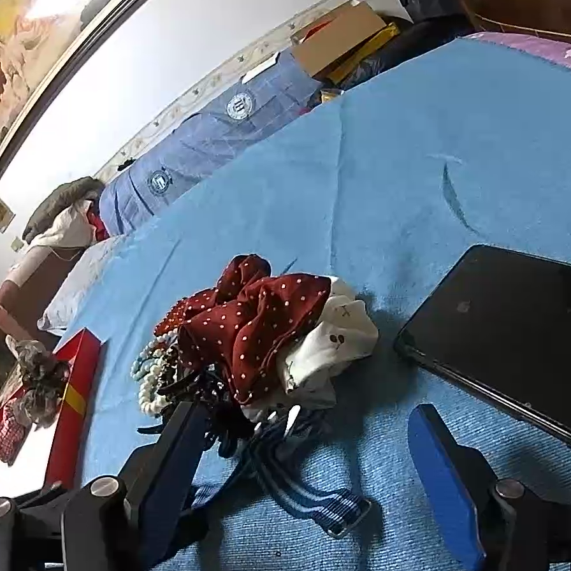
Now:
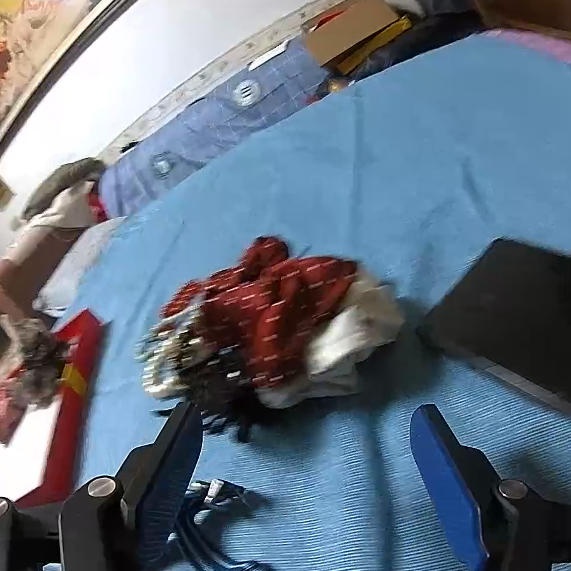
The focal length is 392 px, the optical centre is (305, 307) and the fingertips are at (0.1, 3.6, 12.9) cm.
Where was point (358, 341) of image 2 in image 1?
[328, 356]
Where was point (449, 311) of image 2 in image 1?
[424, 322]
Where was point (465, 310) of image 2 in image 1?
[440, 320]
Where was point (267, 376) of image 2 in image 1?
[245, 393]
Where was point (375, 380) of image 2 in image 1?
[351, 394]
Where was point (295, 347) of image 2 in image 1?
[269, 365]
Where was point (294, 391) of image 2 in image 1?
[271, 406]
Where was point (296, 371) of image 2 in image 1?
[271, 387]
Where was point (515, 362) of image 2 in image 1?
[488, 371]
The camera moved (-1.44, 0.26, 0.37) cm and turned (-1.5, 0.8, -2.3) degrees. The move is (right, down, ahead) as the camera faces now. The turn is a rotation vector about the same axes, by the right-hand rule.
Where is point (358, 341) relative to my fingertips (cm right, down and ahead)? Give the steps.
Match in image 1: (328, 356)
Lens distortion: small
With the camera's turn undone = (328, 356) rotated by (1.5, -0.8, 2.3) degrees = (321, 346)
Shift in x = 321 − 358 = -37 px
Pixels from centre = 321 − 305 = 16 px
Depth = (focal length × move right − pixels from centre × move ahead) ÷ shift = (392 × (-1.44) − 16 × 0.37) ÷ (-37) = (-564.48 − 5.92) ÷ (-37) = -570.4 ÷ (-37) = 15.4 cm
Right of the camera = (x − centre x) × depth ÷ focal length = (358 − 305) × 15.4 ÷ 392 = 2.1 cm
Down from the camera = (y − centre y) × depth ÷ focal length = (341 − 307) × 15.4 ÷ 392 = 1.3 cm
From the fingertips = (right, down, depth) − fingertips = (2.1, 1.3, 15.4) − (0.1, 3.6, 12.9) = (2.0, -2.3, 2.5) cm
Between the fingers? no
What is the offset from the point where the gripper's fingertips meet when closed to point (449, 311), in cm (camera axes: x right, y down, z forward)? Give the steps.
Match in image 1: (424, 322)
Lens distortion: too large to triangulate
Depth ≈ 18.4 cm
Right of the camera ≈ 7.1 cm
Down from the camera ≈ 0.2 cm
From the fingertips = (right, down, depth) − fingertips = (7.1, 0.2, 18.4) − (0.1, 3.6, 12.9) = (7.0, -3.4, 5.5) cm
Between the fingers? no
